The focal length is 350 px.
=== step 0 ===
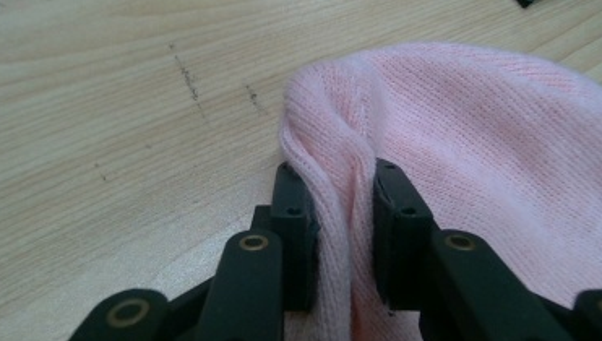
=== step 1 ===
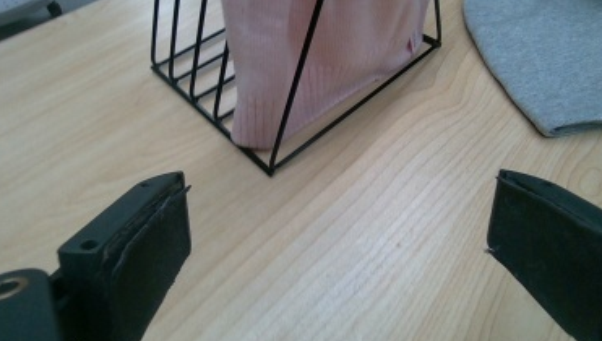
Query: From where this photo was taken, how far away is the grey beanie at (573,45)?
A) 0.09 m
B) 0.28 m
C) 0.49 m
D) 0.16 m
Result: B
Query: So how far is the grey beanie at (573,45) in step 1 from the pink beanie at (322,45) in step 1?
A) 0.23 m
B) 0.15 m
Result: A
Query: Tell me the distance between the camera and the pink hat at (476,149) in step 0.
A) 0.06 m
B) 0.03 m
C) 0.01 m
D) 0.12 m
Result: D
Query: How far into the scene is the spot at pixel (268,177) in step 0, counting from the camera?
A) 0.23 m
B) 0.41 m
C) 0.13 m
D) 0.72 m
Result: C
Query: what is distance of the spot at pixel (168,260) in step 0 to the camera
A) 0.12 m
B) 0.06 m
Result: A
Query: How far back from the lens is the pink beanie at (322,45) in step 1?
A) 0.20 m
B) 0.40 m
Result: A
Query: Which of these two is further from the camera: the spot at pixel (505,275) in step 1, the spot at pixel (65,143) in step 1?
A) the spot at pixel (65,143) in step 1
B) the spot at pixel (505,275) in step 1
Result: A
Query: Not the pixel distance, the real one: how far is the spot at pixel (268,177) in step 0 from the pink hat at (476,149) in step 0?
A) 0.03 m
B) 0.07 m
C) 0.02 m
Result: B
